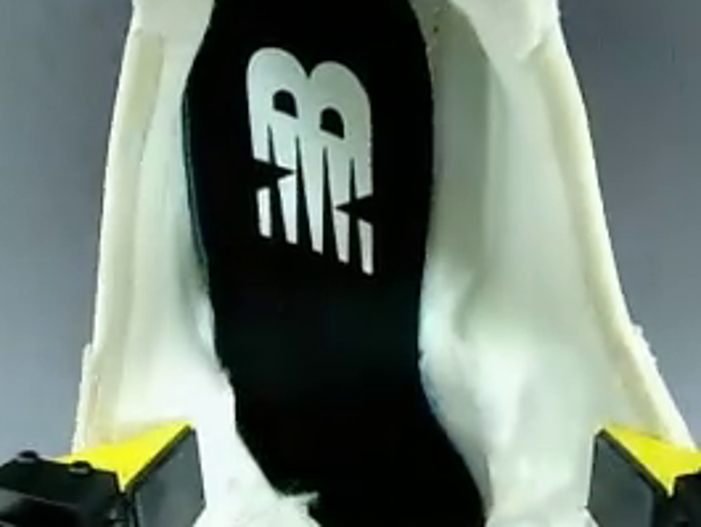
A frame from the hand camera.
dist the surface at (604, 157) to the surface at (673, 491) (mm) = 124
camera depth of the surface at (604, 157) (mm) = 167
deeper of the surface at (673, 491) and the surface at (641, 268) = surface at (641, 268)
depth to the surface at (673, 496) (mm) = 69
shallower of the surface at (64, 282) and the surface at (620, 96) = surface at (620, 96)
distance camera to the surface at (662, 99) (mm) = 159
